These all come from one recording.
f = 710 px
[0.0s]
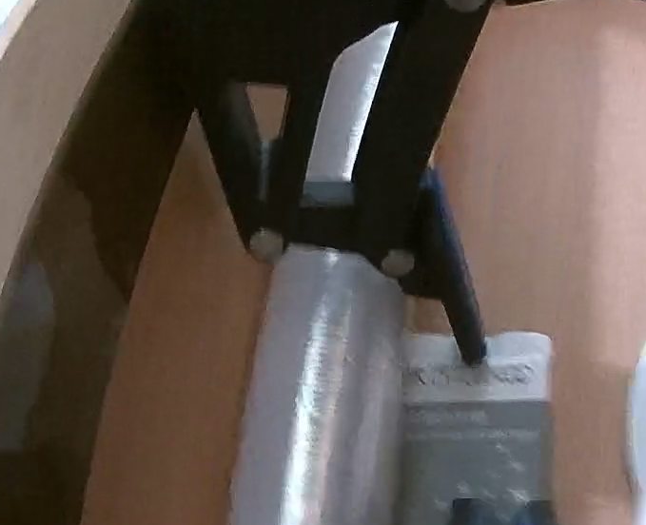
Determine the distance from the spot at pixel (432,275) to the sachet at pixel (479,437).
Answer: The spot at pixel (432,275) and the sachet at pixel (479,437) sit about 4.3 cm from each other.
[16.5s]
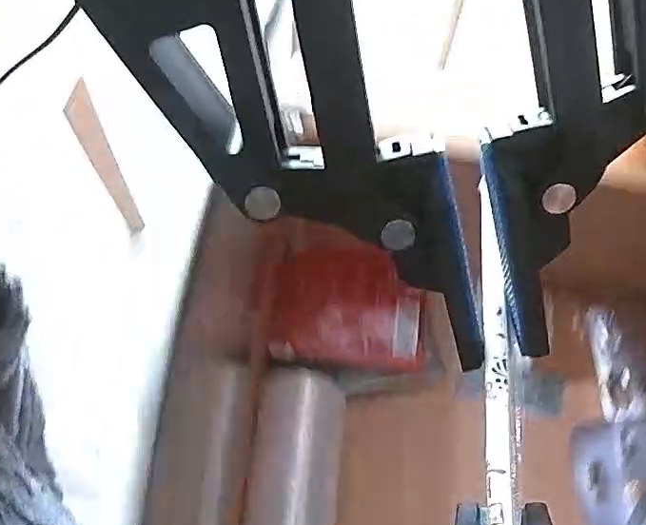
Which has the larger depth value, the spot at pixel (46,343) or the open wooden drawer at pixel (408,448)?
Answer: Of the spot at pixel (46,343) and the open wooden drawer at pixel (408,448), the more remote from the camera is the spot at pixel (46,343).
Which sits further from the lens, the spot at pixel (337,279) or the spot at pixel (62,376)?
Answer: Between the spot at pixel (62,376) and the spot at pixel (337,279), the one lying at greater depth is the spot at pixel (62,376).
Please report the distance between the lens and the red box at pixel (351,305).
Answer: The distance between the camera and the red box at pixel (351,305) comes out to 31.9 cm.
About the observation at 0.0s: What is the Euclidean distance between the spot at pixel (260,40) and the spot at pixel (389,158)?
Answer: Between the spot at pixel (260,40) and the spot at pixel (389,158), the distance is 3.6 cm.
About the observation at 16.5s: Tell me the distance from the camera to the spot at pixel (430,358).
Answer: The scene depth at the spot at pixel (430,358) is 31.7 cm.
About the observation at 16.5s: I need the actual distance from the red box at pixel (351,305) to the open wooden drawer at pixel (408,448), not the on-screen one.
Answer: The actual distance between the red box at pixel (351,305) and the open wooden drawer at pixel (408,448) is close to 6.8 cm.
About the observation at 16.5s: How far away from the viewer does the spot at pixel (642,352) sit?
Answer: From the lens, the spot at pixel (642,352) is about 31.8 cm away.
